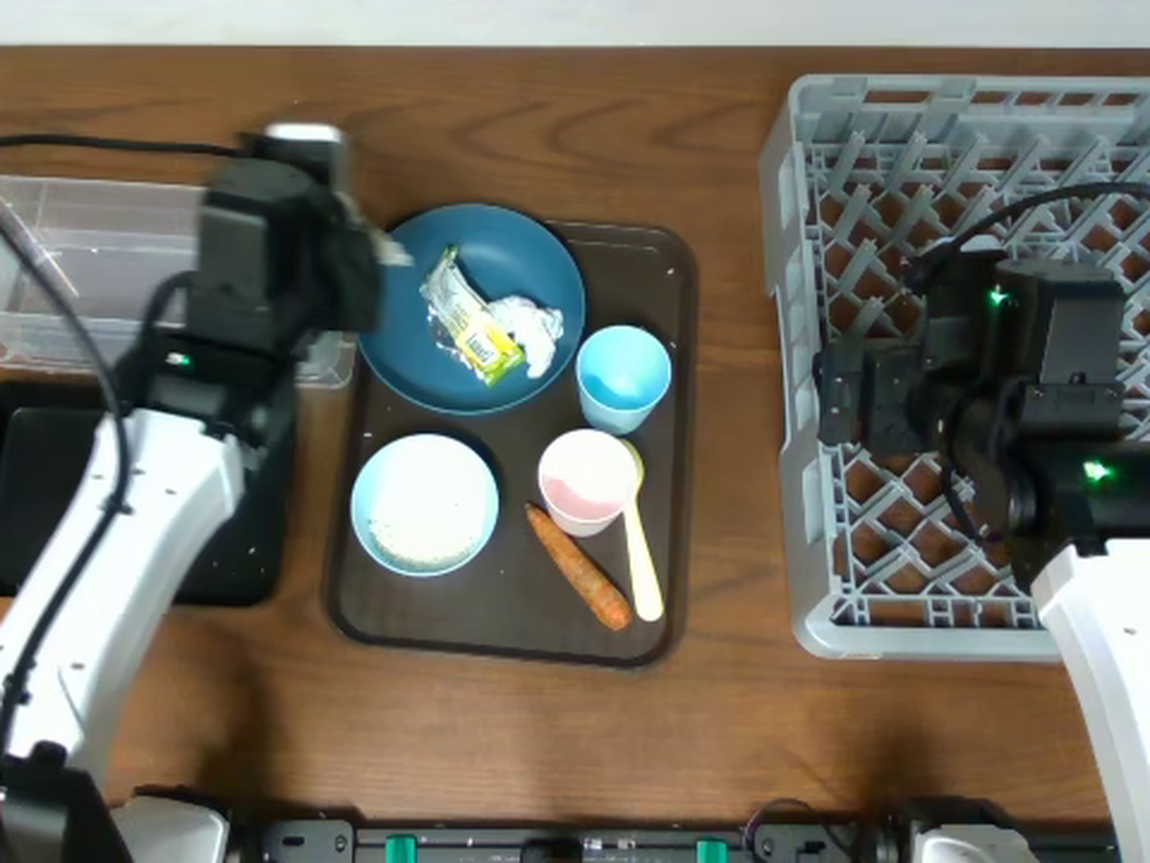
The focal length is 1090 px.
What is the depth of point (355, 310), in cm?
70.9
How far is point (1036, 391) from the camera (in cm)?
54.6
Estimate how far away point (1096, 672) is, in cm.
47.9
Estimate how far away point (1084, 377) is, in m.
0.543
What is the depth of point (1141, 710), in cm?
45.0
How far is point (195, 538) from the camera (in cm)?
52.6
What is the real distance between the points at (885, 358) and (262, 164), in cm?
38.4
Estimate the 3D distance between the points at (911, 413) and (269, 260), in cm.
39.3
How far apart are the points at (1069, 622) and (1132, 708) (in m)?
0.050
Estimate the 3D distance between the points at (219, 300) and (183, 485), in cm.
11.9
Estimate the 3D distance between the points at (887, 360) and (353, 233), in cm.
33.8
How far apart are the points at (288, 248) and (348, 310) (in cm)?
12.7
